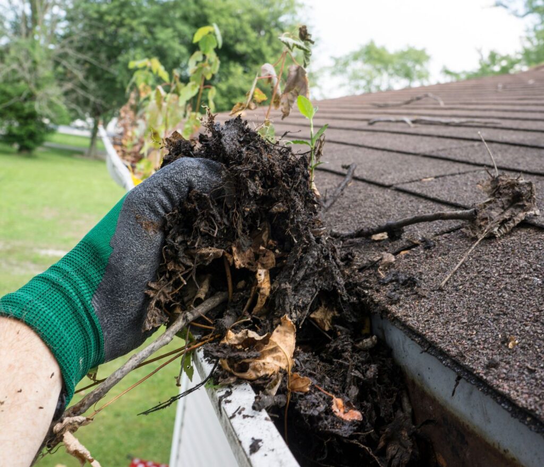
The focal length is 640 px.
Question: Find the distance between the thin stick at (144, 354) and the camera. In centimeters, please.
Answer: around 70.9 centimeters

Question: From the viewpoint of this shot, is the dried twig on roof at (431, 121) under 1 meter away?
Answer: no

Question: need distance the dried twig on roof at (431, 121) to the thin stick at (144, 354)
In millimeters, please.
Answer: around 1143 millimeters

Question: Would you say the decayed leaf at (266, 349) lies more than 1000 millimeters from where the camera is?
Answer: no

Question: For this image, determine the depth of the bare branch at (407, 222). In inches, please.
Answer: around 32.9 inches

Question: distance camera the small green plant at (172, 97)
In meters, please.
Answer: around 1.413 meters

